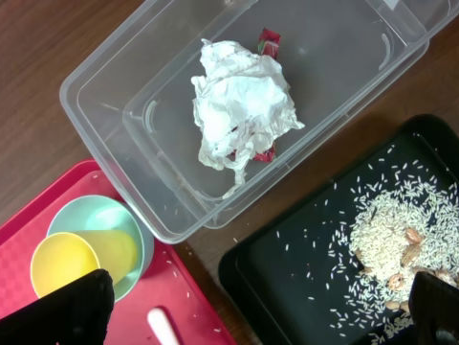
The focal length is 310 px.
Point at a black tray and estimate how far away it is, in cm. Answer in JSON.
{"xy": [267, 284], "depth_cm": 35.0}
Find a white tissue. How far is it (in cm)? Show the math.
Location: (243, 102)
Endpoints: (198, 125), (288, 90)
Size in pixels = √((288 − 198)² + (125 − 90)²) = 97 px
Physical size ≈ 10.0 cm
Depth = focal length × physical size / size in pixels = 310 × 10.0 / 97 = 32.0 cm
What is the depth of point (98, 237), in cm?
30.0
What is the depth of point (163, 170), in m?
0.364
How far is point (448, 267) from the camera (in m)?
0.319
